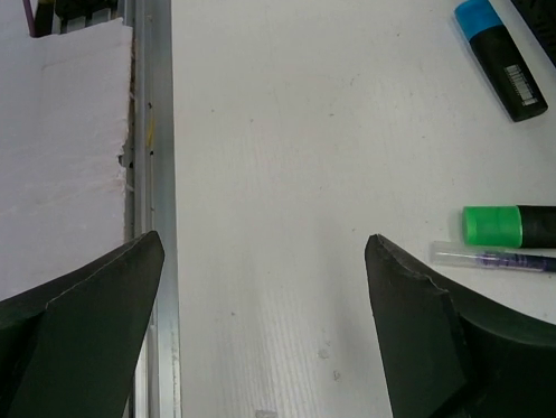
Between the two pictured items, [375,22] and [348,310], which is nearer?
[348,310]

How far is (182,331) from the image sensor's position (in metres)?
0.313

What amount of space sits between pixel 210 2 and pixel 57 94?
0.573 feet

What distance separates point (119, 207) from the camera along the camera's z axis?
35.7 centimetres

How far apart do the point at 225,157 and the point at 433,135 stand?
16.1cm

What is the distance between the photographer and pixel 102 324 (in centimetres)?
10.2

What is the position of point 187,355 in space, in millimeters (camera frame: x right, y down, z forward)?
(-63, 102, 307)

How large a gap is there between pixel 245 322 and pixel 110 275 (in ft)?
0.683

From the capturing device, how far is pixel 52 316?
8.1cm

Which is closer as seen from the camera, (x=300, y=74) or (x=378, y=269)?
(x=378, y=269)

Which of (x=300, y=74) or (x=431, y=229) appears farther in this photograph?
(x=300, y=74)

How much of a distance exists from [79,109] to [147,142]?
0.082 meters

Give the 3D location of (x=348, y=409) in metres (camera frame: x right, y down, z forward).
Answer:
(0.043, 0.123, 0.270)

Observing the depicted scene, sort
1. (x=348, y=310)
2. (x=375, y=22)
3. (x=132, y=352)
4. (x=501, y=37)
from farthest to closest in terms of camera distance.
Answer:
(x=375, y=22), (x=501, y=37), (x=348, y=310), (x=132, y=352)

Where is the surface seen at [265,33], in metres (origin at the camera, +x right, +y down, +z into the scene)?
(-0.011, -0.158, 0.388)

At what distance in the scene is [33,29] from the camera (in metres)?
0.467

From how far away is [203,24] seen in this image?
1.346 feet

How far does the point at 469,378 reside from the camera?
0.230 feet

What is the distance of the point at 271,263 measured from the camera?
314mm

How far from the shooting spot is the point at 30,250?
0.367 metres

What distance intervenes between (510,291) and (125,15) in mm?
427

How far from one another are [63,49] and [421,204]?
38.7 centimetres

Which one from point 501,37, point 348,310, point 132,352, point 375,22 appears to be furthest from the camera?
point 375,22
